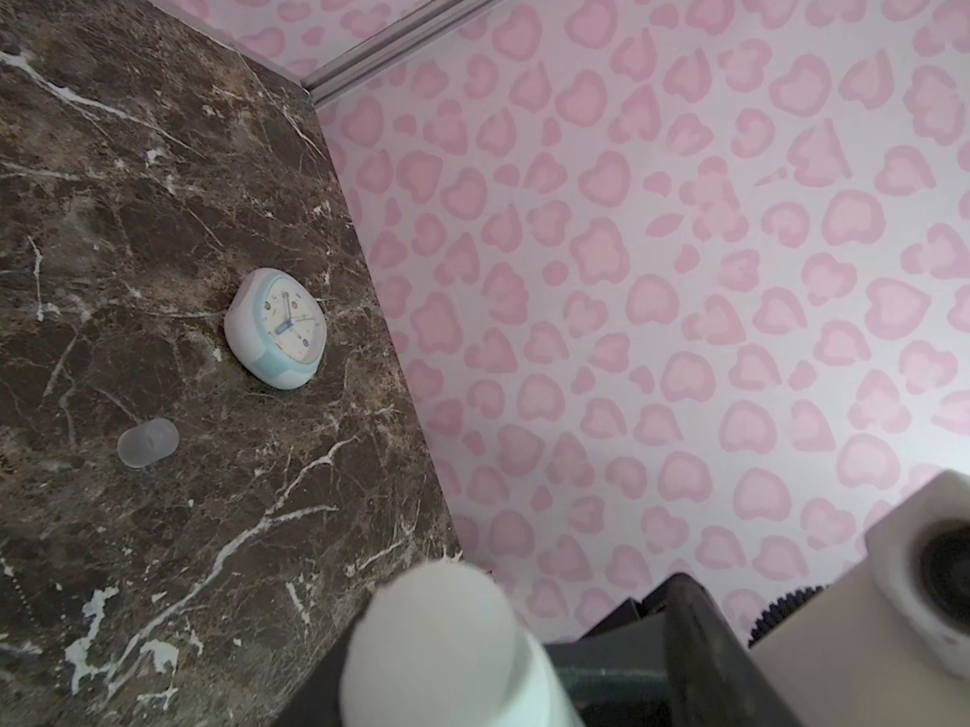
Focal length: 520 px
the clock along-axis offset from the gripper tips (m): 0.361
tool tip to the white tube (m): 0.032
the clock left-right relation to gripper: left
